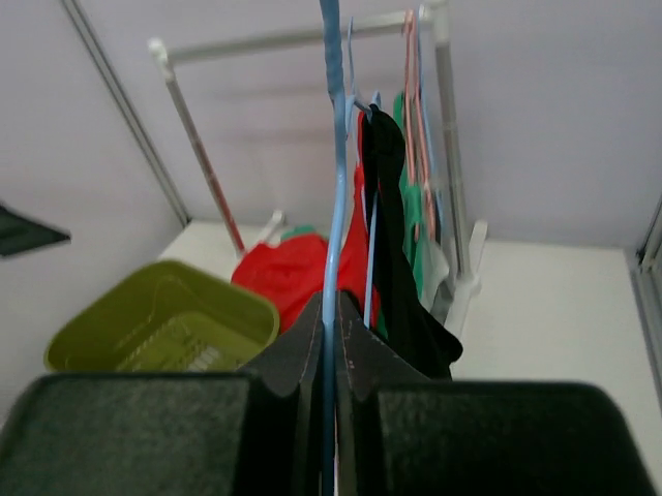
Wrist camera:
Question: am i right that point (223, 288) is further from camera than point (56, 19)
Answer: No.

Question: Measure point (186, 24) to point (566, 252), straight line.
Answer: Around 36.7 in.

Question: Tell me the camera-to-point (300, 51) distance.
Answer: Around 31.4 in.

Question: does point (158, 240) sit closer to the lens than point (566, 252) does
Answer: No.

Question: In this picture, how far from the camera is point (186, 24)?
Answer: Around 33.1 in.

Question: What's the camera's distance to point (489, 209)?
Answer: Around 34.9 in.

